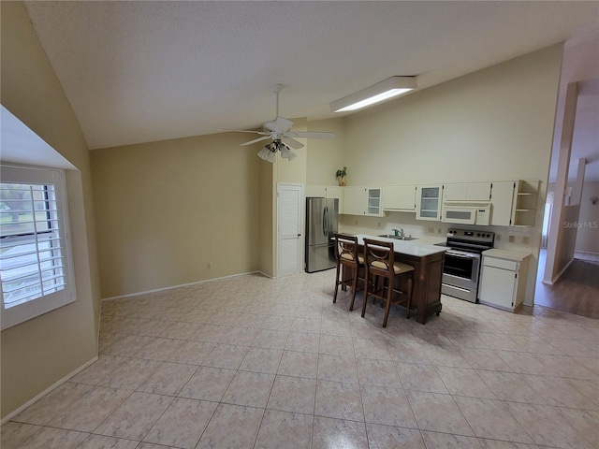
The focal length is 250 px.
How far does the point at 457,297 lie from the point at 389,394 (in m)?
2.68

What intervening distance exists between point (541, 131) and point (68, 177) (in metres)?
5.67

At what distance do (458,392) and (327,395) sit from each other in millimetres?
1112

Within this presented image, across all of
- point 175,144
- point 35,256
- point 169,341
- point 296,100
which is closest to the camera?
point 35,256

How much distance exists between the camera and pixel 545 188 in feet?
11.4

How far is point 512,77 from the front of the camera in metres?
3.64

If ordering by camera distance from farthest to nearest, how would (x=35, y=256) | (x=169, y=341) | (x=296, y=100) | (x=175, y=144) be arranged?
1. (x=175, y=144)
2. (x=296, y=100)
3. (x=169, y=341)
4. (x=35, y=256)

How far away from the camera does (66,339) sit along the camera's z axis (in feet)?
7.21

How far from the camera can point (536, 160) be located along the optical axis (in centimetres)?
352

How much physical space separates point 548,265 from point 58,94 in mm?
7495

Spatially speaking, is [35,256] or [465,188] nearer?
[35,256]

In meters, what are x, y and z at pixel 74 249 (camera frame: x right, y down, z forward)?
(-2.10, 0.23, 2.31)

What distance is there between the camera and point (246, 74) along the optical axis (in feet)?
6.97

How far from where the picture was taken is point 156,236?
4.10m

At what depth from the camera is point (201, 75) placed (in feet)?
6.35

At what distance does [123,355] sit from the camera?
2.52 metres

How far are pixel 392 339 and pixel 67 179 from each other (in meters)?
3.67

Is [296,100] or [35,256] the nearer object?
[35,256]

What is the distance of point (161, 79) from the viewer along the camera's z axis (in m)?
1.84

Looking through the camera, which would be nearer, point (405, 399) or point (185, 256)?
point (405, 399)

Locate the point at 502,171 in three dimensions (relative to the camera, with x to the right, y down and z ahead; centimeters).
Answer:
(314, -82, 383)

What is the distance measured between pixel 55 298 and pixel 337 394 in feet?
8.28

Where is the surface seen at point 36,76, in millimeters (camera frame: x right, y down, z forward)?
(-1241, -699, 1165)
